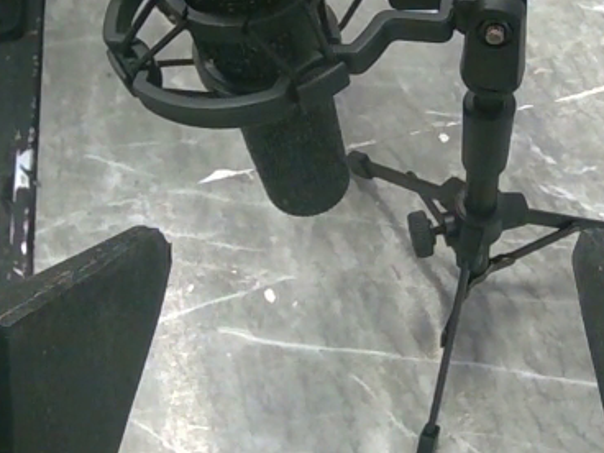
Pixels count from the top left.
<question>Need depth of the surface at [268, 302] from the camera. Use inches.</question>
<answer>Somewhere near 16.0 inches.</answer>
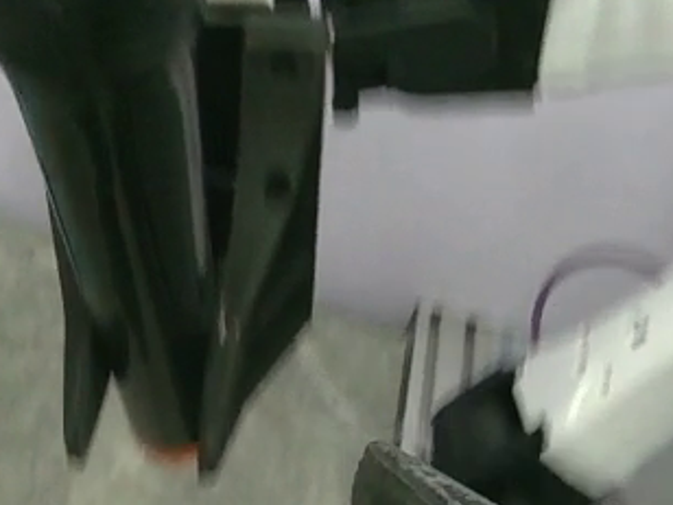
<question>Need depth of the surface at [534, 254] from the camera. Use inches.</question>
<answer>Somewhere near 31.7 inches.</answer>
